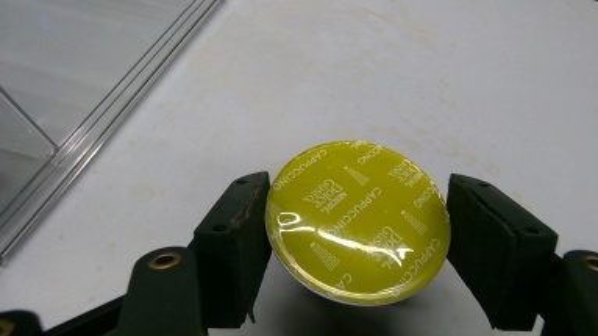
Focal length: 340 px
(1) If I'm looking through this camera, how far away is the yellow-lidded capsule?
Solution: Estimated at 0.087 m.
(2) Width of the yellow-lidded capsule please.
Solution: Around 0.048 m across.
